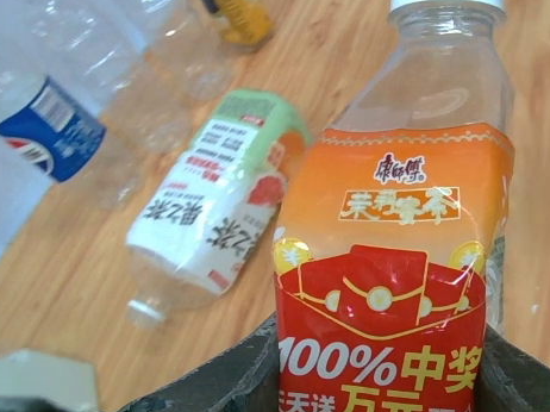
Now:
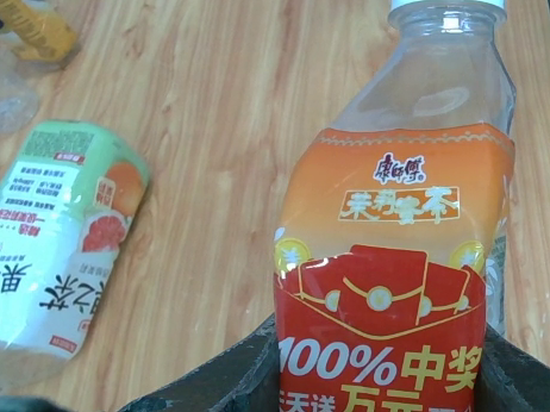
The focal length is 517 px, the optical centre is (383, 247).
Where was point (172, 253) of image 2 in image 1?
hidden
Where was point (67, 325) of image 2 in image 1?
[224, 264]
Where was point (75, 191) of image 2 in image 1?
[252, 149]
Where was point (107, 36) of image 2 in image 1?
[297, 27]
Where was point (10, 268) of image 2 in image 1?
[190, 205]
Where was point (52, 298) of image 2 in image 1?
[218, 237]
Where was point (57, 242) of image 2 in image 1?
[230, 189]
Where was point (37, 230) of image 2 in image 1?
[217, 177]
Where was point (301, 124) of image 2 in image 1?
hidden
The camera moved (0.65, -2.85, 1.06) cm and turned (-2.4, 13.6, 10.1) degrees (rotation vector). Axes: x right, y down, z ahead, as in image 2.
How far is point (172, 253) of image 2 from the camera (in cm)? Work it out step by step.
Match in image 1: hidden, so can't triangulate
Depth ≈ 42.0 cm
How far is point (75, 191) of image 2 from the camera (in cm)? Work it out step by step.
Match in image 1: (252, 149)
Lens distortion: small
Corrected for the turn = (252, 149) rotated by (2.4, -13.6, -10.1) degrees = (89, 154)
Parallax in y = 154 - 191 = -37 px
Pixels from centre = 154 - 247 = -93 px
Depth = (focal length × move down - pixels from centre × move ahead) / parallax = (517 × (-2.85) - (-93) × 1.06) / (-37) = (-1473.45 - (-98.58)) / (-37) = -1374.87 / (-37) = 37.2 cm
